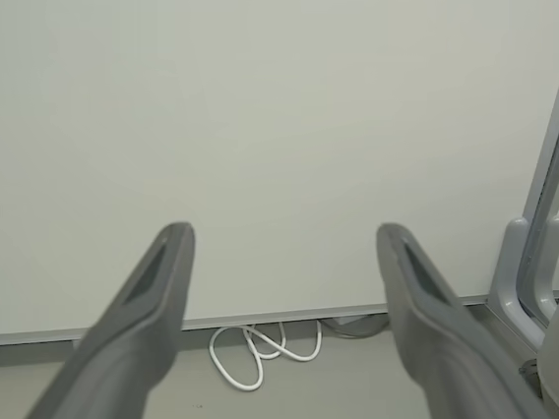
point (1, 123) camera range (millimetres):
622
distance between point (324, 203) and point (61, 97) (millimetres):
394
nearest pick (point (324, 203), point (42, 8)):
point (42, 8)
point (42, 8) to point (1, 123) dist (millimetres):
156
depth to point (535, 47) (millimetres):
695
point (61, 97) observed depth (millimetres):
620
